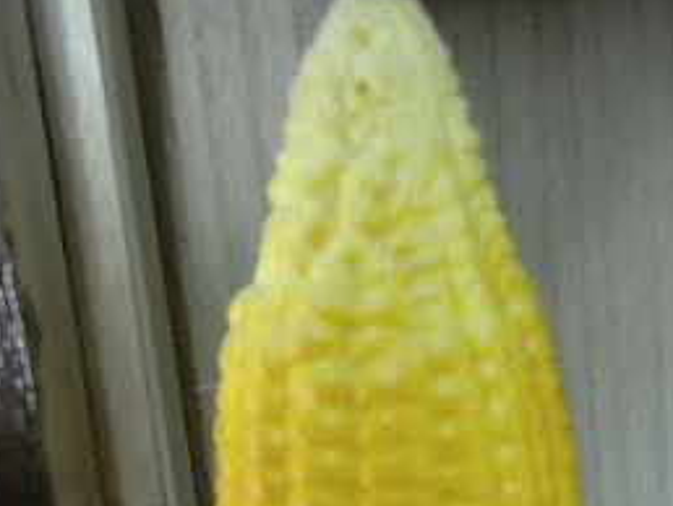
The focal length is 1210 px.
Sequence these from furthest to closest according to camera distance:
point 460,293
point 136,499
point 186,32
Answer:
point 186,32
point 136,499
point 460,293

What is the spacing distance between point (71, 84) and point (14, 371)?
4.7 cm

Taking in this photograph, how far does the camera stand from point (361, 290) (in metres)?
0.132

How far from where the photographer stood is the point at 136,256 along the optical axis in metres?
0.183

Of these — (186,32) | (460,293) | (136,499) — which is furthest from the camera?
(186,32)

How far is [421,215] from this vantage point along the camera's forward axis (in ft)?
0.439

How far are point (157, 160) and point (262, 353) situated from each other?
81 millimetres

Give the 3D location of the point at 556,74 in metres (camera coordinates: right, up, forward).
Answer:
(0.038, 0.031, 0.214)

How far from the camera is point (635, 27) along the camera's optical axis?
0.699ft

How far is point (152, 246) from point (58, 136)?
0.091 ft

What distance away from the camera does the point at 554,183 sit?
21.7cm

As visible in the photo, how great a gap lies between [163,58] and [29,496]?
0.279 feet

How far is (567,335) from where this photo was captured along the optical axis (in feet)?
0.727

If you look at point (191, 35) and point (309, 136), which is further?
point (191, 35)

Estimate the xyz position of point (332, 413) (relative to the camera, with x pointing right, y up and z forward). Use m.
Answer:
(0.000, -0.018, 0.132)

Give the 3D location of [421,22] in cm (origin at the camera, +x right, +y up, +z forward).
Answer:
(1.0, 2.6, 14.1)

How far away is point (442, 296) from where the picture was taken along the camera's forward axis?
0.437 feet

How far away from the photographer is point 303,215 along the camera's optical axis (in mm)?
135

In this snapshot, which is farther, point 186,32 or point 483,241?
point 186,32

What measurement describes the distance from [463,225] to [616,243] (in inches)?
3.57

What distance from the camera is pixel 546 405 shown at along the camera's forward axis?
141 millimetres

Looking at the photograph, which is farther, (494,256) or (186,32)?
(186,32)

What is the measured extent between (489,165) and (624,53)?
30mm
